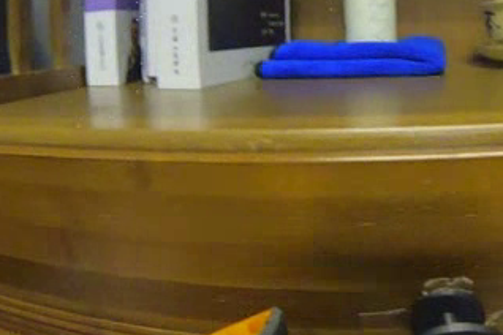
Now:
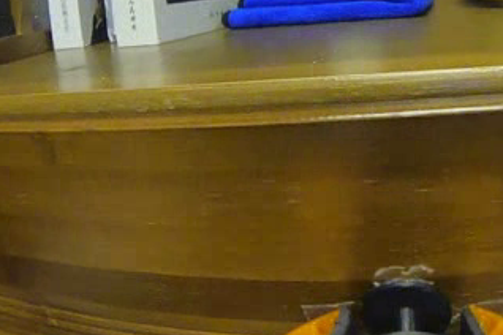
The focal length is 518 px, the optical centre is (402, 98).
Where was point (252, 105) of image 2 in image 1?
[327, 151]
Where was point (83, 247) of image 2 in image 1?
[148, 272]
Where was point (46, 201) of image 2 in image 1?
[116, 228]
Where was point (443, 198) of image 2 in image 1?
[485, 231]
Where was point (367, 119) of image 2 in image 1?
[428, 165]
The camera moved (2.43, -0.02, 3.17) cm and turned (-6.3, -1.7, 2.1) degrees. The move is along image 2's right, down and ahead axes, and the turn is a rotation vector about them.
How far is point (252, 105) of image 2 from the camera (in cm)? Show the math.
Same point in image 1: (327, 151)
Lens distortion: too large to triangulate
Estimated depth ≈ 15.1 cm
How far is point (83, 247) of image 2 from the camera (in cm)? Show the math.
Same point in image 1: (148, 272)
Lens distortion: too large to triangulate
Estimated depth ≈ 15.7 cm
